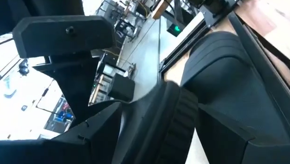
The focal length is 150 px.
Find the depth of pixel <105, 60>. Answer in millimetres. About 4498 millimetres.
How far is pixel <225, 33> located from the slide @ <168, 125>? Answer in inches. About 8.0 inches apart.
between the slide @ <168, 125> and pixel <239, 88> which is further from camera Pixel <239, 88>, I'd say.
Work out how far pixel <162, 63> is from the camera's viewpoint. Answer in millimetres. Estimated at 802 millimetres.
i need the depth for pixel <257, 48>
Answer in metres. Close to 0.172 metres.
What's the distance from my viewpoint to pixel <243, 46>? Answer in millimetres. Approximately 187 millimetres.
